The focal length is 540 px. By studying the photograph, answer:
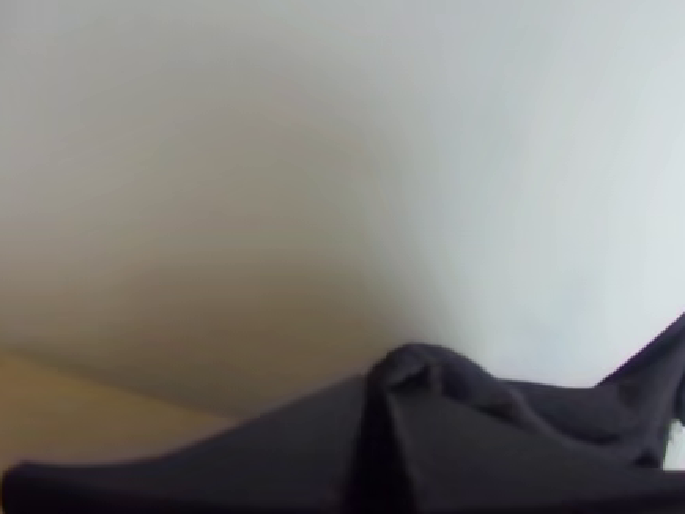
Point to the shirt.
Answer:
(465,385)

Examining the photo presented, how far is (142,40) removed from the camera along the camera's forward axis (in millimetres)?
627

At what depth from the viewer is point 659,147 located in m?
0.761

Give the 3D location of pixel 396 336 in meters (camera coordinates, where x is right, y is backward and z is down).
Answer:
(0.074, -0.751, 0.111)

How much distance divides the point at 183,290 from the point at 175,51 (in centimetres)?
31.1

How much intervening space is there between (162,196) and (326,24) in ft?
1.000

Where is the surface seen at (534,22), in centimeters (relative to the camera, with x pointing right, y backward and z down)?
(27.3, -69.6, -33.7)

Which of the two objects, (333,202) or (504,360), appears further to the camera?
(504,360)

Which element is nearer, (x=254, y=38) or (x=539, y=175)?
(x=254, y=38)

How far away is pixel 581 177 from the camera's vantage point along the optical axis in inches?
29.55

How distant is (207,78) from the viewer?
0.649 m

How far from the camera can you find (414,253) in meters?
0.733

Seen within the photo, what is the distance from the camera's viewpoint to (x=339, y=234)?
28.02 inches

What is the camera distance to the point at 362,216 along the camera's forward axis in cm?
71.2

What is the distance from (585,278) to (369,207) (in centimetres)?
36.1

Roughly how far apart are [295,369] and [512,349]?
326mm

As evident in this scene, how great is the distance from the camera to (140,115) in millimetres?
644
